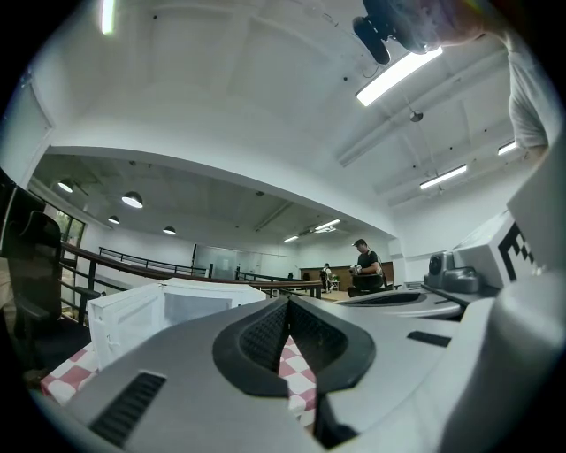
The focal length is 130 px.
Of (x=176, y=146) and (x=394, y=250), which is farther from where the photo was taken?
(x=394, y=250)

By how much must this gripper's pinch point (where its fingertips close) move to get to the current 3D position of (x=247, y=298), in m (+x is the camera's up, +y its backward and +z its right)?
(-0.234, -0.400, -0.164)

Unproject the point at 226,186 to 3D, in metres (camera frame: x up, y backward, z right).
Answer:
(1.221, -3.478, -1.622)

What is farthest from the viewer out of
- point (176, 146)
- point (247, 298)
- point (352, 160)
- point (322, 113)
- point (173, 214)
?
point (173, 214)

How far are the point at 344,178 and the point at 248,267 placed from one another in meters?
5.139

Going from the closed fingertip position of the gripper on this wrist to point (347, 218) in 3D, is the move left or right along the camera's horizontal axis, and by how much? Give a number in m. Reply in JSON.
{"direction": "right", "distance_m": 1.187}

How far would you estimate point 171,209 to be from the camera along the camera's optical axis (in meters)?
4.539

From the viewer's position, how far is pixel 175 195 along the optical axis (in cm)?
375.6

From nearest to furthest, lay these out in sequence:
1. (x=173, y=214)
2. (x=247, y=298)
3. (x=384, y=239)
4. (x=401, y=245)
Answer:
1. (x=247, y=298)
2. (x=401, y=245)
3. (x=384, y=239)
4. (x=173, y=214)

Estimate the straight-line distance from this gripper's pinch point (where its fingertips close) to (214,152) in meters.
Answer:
1.815

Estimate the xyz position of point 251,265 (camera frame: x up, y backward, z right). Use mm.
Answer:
(-1645, -5857, -1502)

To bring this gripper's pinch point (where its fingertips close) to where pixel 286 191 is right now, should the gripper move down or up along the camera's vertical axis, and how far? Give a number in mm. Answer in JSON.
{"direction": "up", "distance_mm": 566}

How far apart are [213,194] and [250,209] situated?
1391 millimetres

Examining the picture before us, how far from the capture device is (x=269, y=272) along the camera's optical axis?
551.3cm

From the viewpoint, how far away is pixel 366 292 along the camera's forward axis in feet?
3.852

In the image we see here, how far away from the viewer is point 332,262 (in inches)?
217.37

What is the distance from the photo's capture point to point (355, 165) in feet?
9.145

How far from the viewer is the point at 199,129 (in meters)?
1.346

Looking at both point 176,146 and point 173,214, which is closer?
point 176,146

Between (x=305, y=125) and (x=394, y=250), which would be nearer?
(x=305, y=125)

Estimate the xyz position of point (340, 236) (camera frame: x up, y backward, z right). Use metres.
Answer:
(-0.299, -5.474, 2.367)

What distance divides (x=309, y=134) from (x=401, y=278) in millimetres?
4667

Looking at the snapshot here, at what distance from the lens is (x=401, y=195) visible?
3.280 metres

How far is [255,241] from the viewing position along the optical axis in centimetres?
599.0

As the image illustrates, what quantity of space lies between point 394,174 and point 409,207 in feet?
4.499

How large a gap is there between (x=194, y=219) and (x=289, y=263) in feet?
15.025

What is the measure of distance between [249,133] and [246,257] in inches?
199.55
